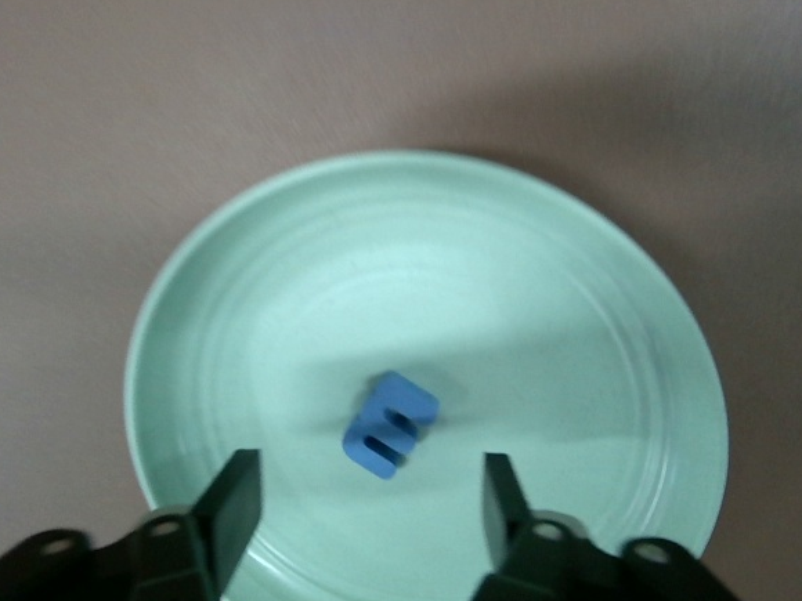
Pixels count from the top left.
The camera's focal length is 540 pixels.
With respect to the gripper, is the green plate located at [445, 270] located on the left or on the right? Right
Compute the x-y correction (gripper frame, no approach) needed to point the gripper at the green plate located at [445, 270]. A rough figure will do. 2 cm to the right; 7 cm up
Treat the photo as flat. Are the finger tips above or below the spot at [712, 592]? Above
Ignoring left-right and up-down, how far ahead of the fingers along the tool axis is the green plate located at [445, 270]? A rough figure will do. About 2 cm
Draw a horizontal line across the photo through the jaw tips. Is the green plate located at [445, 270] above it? Yes
